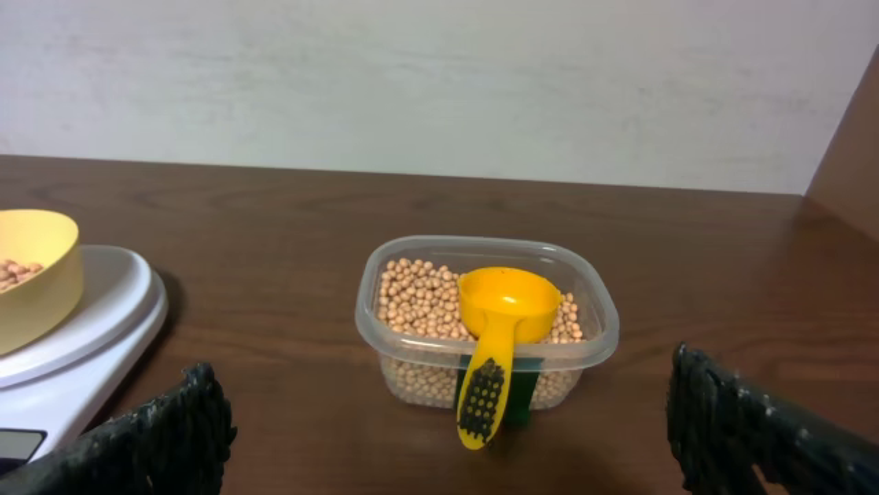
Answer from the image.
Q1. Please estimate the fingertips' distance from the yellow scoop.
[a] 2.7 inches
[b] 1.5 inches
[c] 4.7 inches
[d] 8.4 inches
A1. d

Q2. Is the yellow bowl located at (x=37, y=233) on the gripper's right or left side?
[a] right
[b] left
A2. b

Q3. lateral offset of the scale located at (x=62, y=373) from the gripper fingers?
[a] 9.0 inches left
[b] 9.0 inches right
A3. a

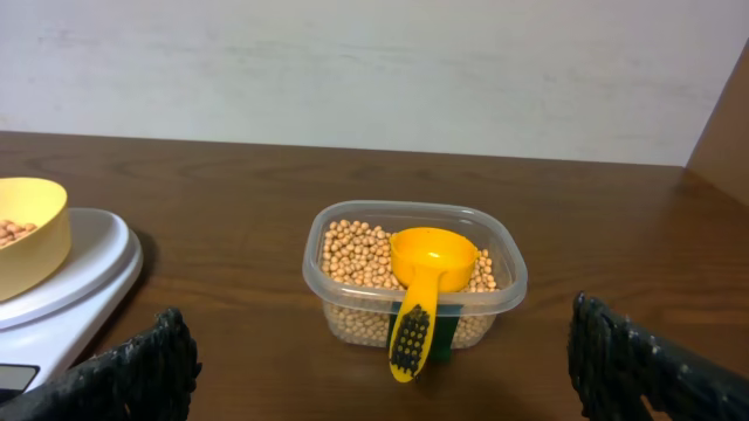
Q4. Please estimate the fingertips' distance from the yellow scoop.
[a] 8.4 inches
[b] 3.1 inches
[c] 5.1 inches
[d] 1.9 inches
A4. a

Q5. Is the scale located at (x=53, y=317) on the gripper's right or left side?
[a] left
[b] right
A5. a

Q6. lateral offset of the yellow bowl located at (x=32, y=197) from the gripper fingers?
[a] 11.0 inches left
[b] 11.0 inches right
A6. a

